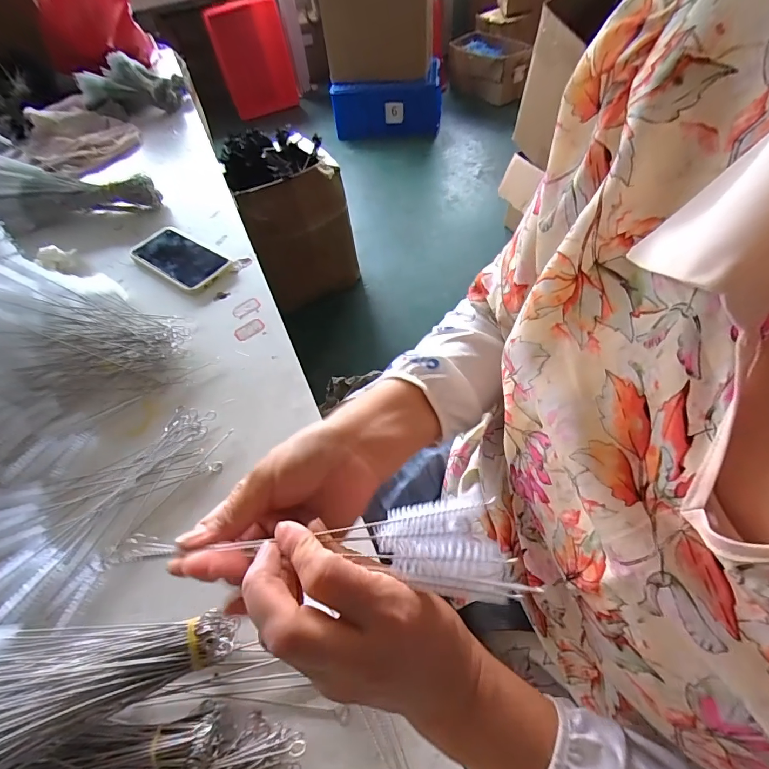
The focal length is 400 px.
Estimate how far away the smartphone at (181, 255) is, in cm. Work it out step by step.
Edges: (130, 252), (233, 264)
Actual size across the line of sight ≈ 15.2 cm
Apparent size = √((233 - 130)² + (264 - 252)²) = 104 px
Depth = focal length × actual size / apparent size = 400 × 15.2 / 104 = 58.5 cm
